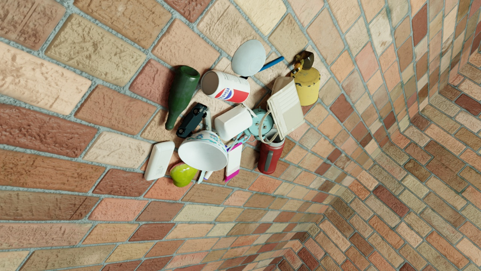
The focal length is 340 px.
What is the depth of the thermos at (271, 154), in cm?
132.0
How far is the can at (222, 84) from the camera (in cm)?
90.7
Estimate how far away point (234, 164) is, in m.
1.254
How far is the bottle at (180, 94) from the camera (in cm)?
84.0
